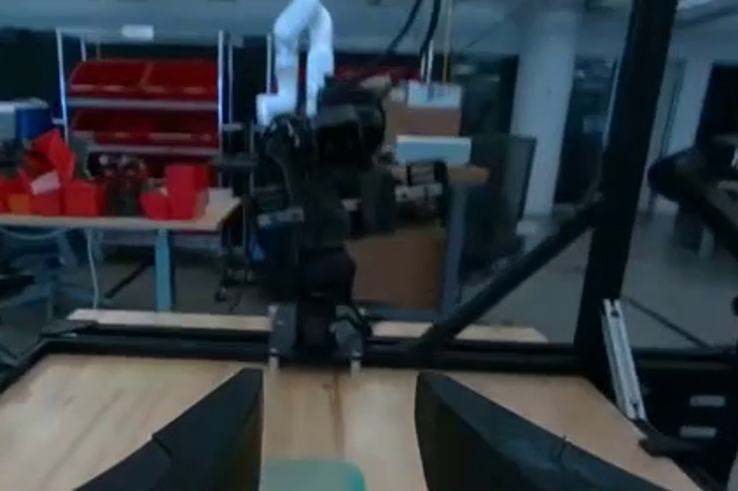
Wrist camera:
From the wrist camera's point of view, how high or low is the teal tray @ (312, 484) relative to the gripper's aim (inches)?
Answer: down: 8.6 inches
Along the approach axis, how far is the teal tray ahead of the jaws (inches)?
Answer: 10.2 inches
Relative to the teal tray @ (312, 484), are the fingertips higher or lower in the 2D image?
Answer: higher
